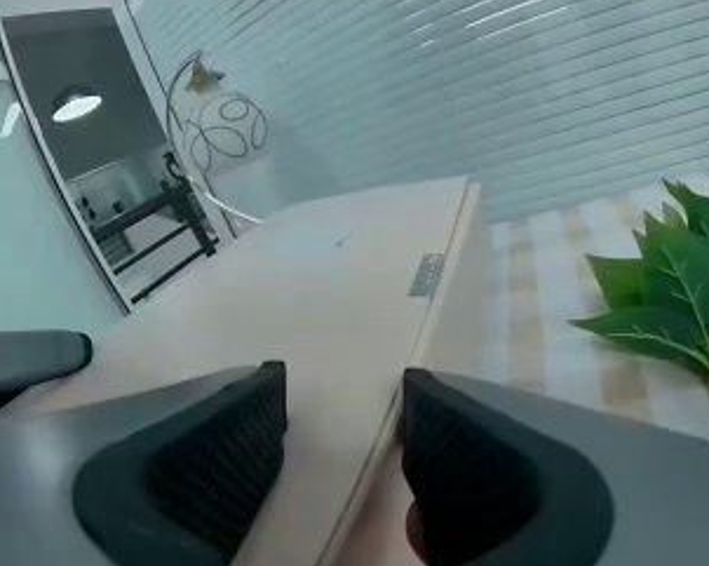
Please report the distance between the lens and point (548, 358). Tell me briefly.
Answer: 28.5 cm from the camera.
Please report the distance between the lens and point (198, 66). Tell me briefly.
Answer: 43.1 cm from the camera.
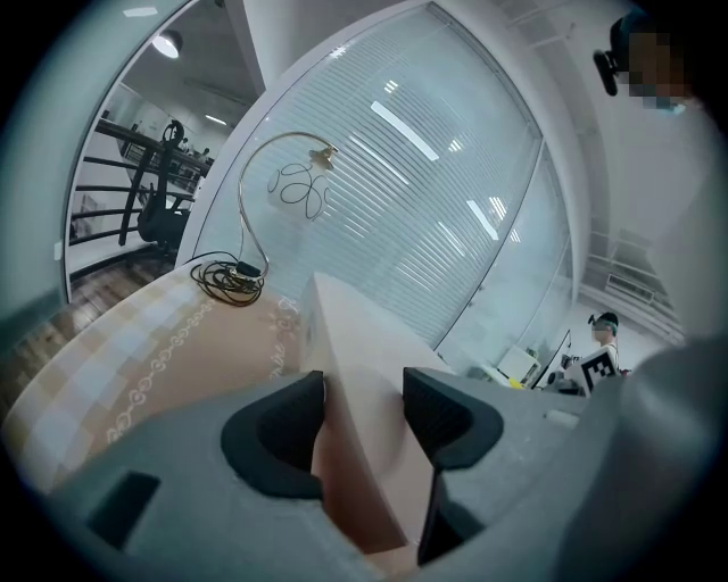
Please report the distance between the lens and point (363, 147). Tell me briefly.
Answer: 44.8 cm from the camera.
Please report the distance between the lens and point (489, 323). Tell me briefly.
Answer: 96.2 cm from the camera.
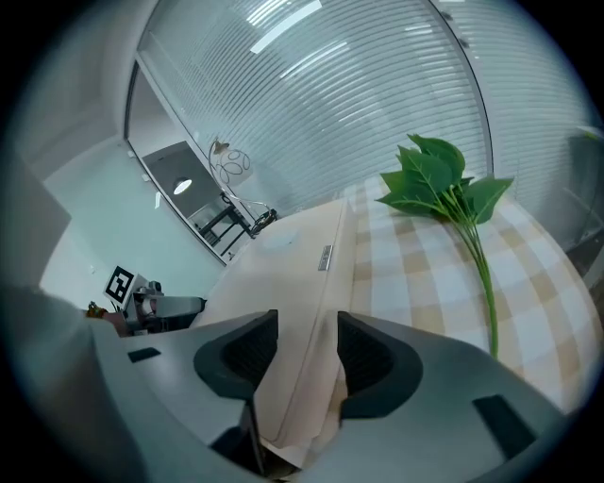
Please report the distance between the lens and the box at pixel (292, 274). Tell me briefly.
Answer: 14.5 cm from the camera.
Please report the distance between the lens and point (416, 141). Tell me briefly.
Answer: 15.0 cm from the camera.
